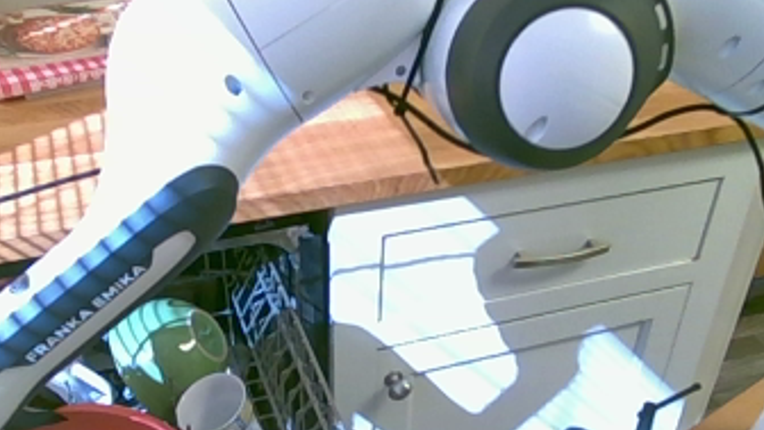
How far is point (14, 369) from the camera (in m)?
0.478
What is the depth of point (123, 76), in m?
0.456
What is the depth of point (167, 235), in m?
0.459
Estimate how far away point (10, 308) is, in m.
0.461
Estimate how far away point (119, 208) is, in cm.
45.3
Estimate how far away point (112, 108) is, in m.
0.458
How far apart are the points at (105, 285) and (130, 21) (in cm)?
13.7
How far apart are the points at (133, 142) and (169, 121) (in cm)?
2.1
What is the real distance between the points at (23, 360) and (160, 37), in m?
0.182
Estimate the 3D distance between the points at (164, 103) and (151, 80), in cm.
1.4
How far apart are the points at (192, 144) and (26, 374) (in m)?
0.156
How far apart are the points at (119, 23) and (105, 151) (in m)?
0.070
